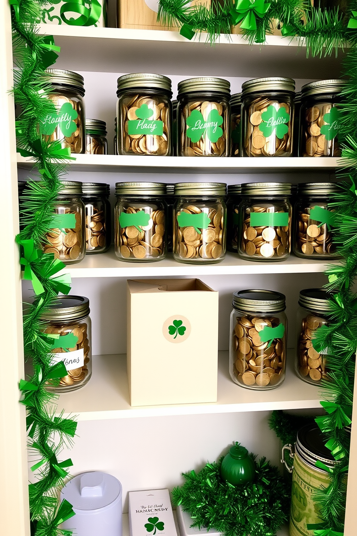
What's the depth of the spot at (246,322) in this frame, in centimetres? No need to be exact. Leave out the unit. 107
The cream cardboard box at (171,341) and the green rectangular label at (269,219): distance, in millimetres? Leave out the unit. 232
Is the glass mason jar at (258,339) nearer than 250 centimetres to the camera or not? yes
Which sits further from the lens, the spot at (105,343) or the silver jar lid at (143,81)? spot at (105,343)
